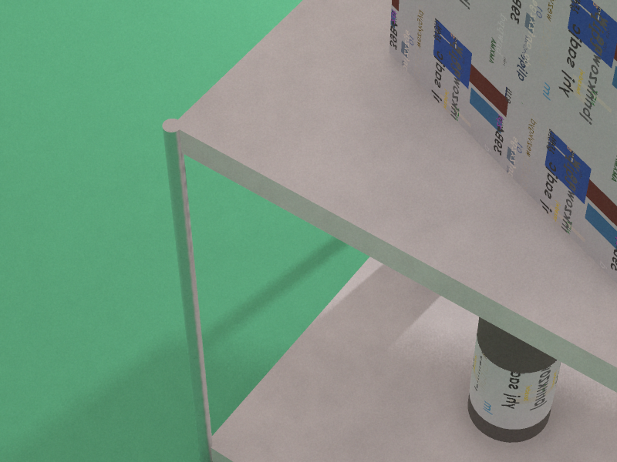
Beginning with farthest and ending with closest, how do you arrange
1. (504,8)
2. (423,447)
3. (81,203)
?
(81,203), (423,447), (504,8)

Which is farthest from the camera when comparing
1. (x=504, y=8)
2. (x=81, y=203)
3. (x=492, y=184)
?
(x=81, y=203)

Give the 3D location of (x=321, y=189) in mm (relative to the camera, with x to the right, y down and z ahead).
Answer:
(6, -19, 720)

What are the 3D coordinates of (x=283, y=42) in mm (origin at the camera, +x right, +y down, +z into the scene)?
(-12, -92, 779)

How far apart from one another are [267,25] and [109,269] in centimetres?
25.5

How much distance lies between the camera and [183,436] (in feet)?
3.238

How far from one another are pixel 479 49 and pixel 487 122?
3.9cm

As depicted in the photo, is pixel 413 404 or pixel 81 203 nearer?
pixel 413 404

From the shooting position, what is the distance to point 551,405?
3.140ft

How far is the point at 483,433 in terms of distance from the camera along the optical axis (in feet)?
3.173

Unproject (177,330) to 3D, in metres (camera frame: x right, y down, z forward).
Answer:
(-0.085, 0.065, 1.037)

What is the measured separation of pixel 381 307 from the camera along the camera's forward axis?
1.028m

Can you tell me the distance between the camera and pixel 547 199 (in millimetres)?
704

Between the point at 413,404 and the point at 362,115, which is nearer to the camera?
the point at 362,115

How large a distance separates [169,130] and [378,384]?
305mm

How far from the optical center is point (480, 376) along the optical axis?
3.060 ft

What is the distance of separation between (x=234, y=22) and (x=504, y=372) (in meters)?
0.425

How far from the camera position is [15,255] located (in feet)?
3.534

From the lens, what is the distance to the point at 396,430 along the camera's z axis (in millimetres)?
970

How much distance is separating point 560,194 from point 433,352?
0.328 m

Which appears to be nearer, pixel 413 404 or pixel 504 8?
pixel 504 8

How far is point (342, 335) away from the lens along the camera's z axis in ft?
3.328

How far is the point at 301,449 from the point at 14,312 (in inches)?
8.72
